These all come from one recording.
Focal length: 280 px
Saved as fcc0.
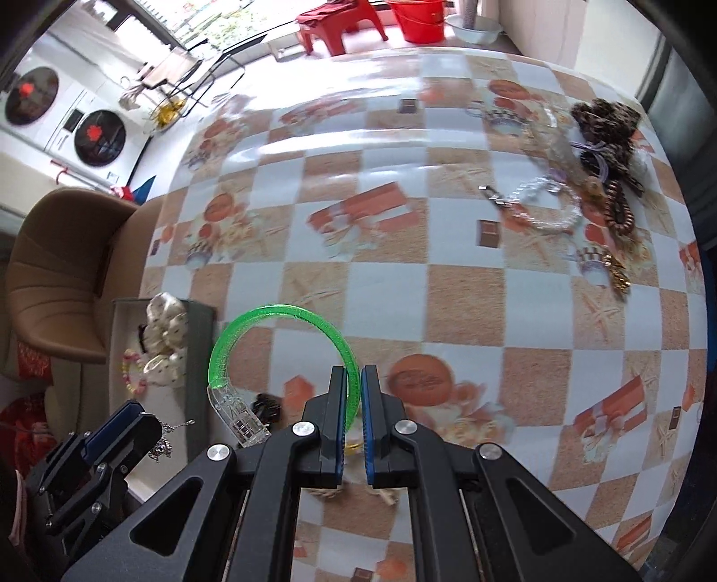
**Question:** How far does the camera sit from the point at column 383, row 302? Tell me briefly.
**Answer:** Maybe 8.8 in.

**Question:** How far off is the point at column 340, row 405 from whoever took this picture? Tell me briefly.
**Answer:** Close to 3.7 in.

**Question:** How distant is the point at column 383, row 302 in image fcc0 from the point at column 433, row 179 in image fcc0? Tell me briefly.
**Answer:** Best guess: 4.9 in.

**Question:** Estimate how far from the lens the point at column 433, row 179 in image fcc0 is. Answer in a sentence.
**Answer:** The depth is 9.1 in.

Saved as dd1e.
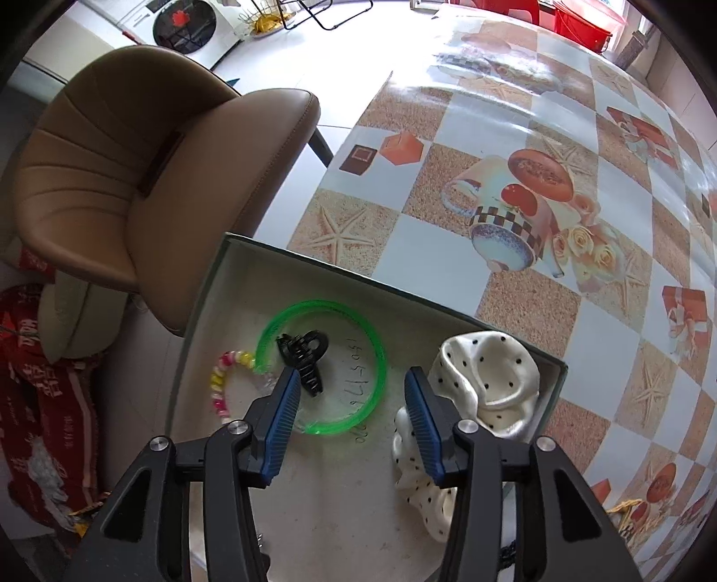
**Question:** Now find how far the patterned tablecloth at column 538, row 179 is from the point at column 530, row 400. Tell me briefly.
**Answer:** Around 5.7 in.

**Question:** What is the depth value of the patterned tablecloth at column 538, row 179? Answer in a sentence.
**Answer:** It's 5.6 in away.

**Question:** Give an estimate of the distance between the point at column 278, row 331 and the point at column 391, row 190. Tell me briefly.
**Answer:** Just about 4.6 in.

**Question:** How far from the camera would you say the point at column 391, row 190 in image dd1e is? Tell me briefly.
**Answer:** 6.7 in.

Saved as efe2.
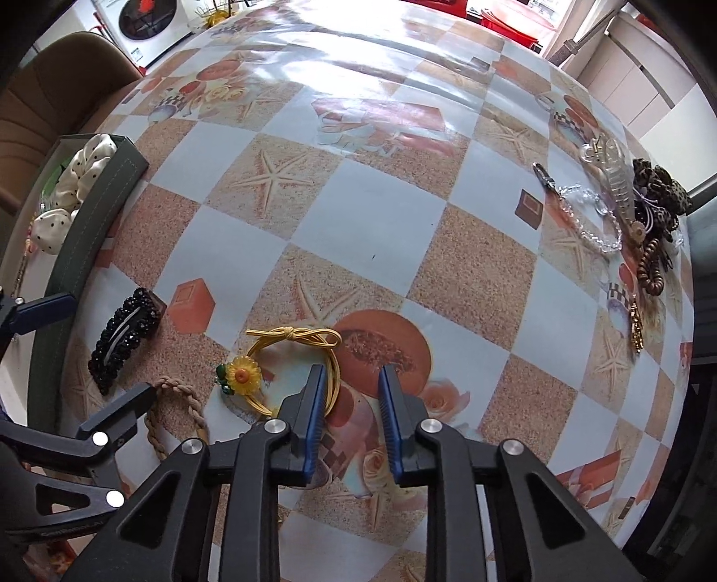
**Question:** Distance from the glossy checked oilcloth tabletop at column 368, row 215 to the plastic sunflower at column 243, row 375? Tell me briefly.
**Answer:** Looks like 4.1 in.

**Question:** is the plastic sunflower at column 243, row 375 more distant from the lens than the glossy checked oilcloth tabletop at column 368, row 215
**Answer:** No.

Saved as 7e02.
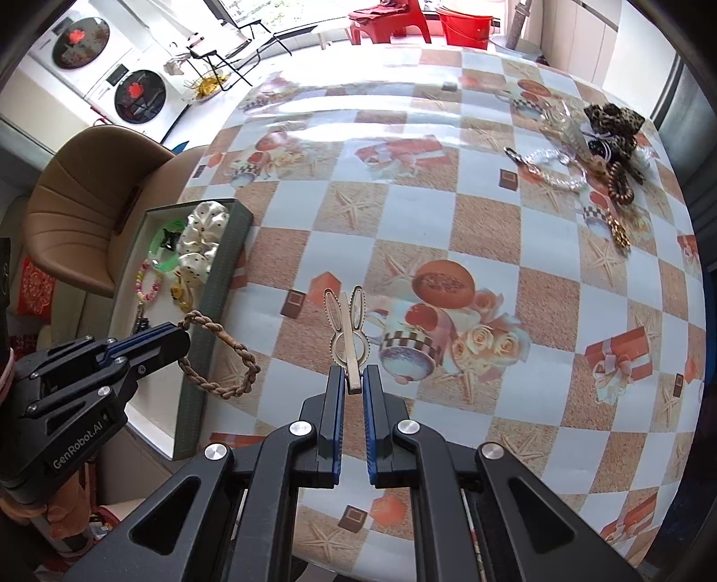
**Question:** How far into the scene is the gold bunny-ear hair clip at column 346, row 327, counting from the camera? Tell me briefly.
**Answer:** 5.1 in or so.

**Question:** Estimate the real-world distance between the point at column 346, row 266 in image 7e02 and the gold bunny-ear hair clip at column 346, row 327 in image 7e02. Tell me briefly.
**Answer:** 4.9 in

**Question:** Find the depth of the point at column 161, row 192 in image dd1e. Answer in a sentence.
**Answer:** It's about 17.0 in away.

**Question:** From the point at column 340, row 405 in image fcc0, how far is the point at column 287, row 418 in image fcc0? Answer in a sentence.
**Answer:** I get 6.3 in.

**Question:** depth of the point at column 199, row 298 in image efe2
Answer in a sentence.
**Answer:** Its depth is about 5.3 in.

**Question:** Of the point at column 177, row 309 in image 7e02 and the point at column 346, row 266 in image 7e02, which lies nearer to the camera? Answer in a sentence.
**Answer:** The point at column 346, row 266 in image 7e02 is closer.

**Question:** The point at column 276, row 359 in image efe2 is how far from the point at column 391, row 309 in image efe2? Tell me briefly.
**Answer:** Around 2.4 in.

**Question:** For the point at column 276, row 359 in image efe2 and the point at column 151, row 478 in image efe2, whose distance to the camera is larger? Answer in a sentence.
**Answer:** The more distant is the point at column 276, row 359 in image efe2.

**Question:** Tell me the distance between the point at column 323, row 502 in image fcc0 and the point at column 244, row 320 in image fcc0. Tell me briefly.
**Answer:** ~7.6 in

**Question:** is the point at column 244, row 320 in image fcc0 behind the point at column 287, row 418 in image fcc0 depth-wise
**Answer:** No.

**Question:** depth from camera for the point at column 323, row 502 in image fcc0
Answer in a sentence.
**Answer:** The depth is 8.1 in.

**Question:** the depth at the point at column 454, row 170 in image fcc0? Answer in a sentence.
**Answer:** It's about 8.9 in away.

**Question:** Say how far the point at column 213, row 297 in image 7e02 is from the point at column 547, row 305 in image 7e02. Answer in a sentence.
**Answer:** They're about 12.3 in apart.

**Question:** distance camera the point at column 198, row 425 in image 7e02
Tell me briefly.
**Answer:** Somewhere near 9.6 in.

